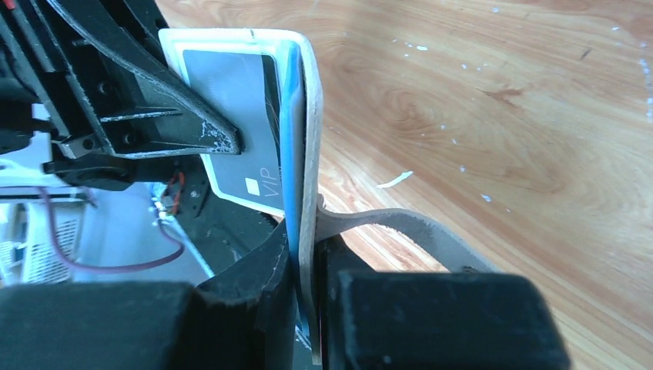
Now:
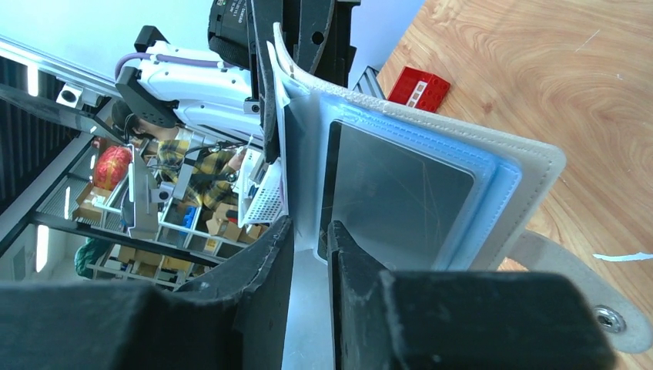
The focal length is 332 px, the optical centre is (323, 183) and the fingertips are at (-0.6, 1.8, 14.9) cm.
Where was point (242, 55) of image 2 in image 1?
out of view
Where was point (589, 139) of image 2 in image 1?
[343, 91]
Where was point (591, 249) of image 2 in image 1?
[374, 182]
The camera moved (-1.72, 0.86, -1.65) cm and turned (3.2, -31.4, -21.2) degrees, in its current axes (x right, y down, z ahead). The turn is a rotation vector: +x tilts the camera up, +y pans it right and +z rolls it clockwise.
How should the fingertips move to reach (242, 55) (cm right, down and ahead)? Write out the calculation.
Match in image 1: out of view, so can't triangulate
Depth ≈ 30.8 cm
Right of the camera = (x - centre x) * depth / focal length = (242 - 323) * 30.8 / 332 = -7.5 cm
Down from the camera = (y - centre y) * depth / focal length = (55 - 183) * 30.8 / 332 = -11.9 cm
Offset = (right, down, depth) - fingertips = (-7.5, -11.9, 30.8) - (-0.6, 1.8, 14.9) = (-6.9, -13.7, 15.9) cm
Would the fingertips close on that exact spot? no
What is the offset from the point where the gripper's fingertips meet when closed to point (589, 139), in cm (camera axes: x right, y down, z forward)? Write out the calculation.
Match in image 1: (343, 91)
Lens distortion: small
With the camera's turn undone = (343, 91) rotated by (-3.2, 31.4, 21.2) degrees = (588, 146)
Disparity in y = 146 - 139 = 7 px, too small to triangulate
Depth ≈ 26.4 cm
Right of the camera ≈ 21.5 cm
Down from the camera ≈ -3.5 cm
Offset = (right, down, depth) - fingertips = (21.5, -3.5, 26.4) - (-0.6, 1.8, 14.9) = (22.1, -5.3, 11.5) cm
Would the fingertips close on that exact spot? no
